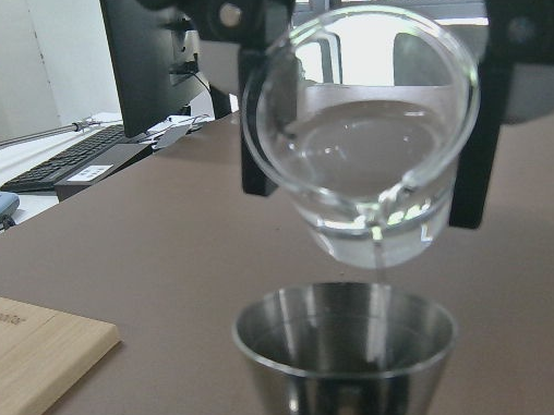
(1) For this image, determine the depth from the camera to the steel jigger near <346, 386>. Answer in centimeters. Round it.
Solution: 9
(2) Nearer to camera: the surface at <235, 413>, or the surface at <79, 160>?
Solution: surface at <235, 413>
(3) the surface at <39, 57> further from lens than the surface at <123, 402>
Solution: Yes
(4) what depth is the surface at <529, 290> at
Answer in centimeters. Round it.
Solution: 45
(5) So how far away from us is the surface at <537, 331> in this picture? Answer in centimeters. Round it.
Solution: 39
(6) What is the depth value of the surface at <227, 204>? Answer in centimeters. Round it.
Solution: 68
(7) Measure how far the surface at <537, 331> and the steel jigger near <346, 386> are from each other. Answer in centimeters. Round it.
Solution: 36
